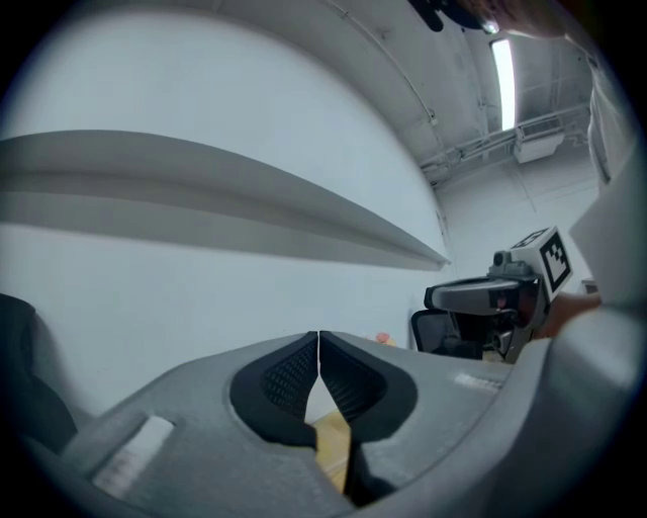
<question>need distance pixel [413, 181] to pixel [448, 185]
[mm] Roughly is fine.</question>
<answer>about 2372 mm</answer>
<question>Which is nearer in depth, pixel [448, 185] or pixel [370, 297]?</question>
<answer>pixel [370, 297]</answer>
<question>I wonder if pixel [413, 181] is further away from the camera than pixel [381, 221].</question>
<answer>yep</answer>
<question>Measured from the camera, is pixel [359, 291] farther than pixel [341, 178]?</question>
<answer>yep</answer>
